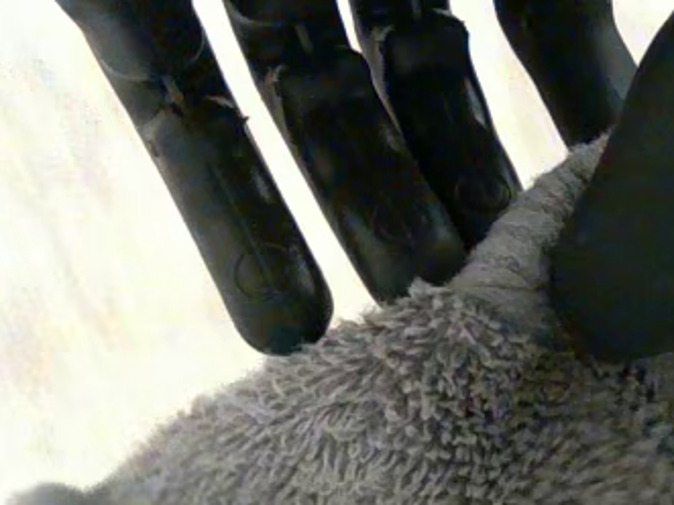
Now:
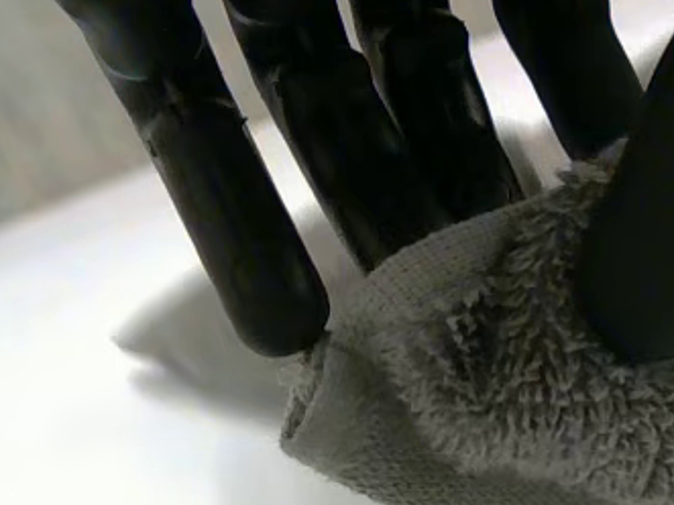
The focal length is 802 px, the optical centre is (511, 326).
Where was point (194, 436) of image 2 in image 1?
out of view
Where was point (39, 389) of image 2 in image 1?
out of view
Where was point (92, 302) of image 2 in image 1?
out of view
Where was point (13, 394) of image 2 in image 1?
out of view
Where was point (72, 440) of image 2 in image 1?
out of view
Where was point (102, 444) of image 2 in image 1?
out of view
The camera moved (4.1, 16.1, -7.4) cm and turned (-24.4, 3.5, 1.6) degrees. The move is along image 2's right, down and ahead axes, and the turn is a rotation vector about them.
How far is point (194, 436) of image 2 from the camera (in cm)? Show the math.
Same point in image 1: out of view, so can't triangulate
Depth by eye: about 27.5 cm
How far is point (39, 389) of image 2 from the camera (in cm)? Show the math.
Same point in image 1: out of view, so can't triangulate
Depth by eye: about 34.6 cm
